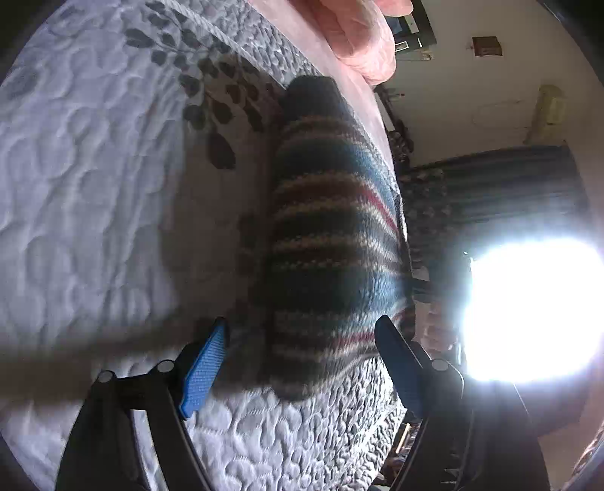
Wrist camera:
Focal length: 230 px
Q1. Camera-to-surface at <281, 200> range?
(A) 9.6 inches
(B) 6.3 inches
A1. B

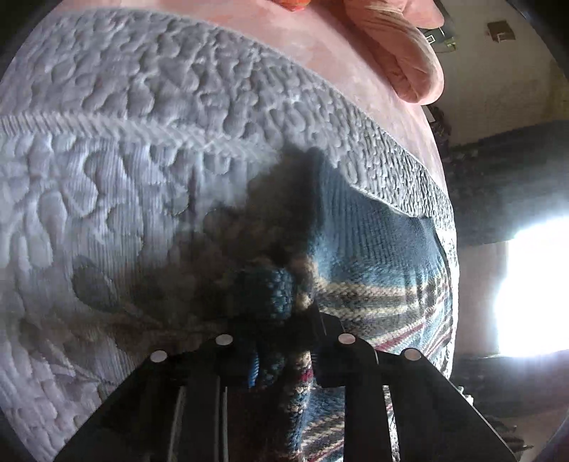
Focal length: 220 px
Q2. Camera-to-surface at <386, 253> range?
(A) 4.7 inches
(B) 2.7 inches
(C) 8.1 inches
A2. C

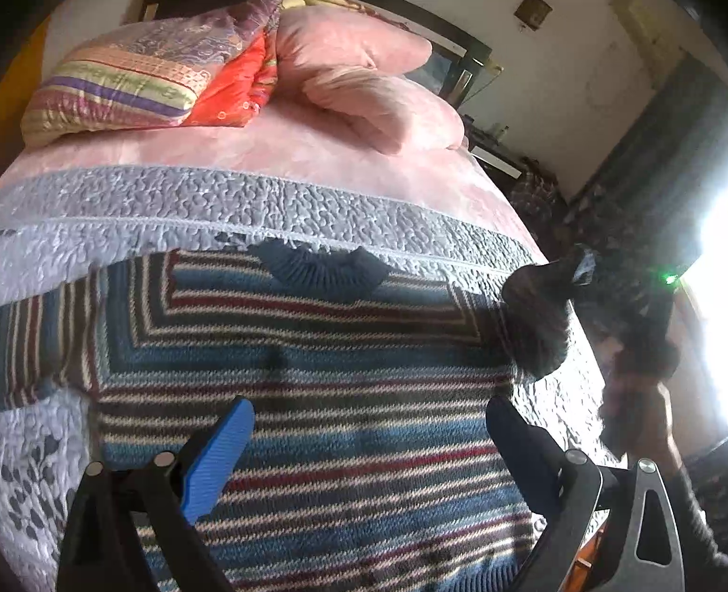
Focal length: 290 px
Q3. Camera-to-surface at <442, 80> range?
(A) 86.1 inches
(B) 33.2 inches
(C) 53.4 inches
(D) 138.8 inches
A3. C

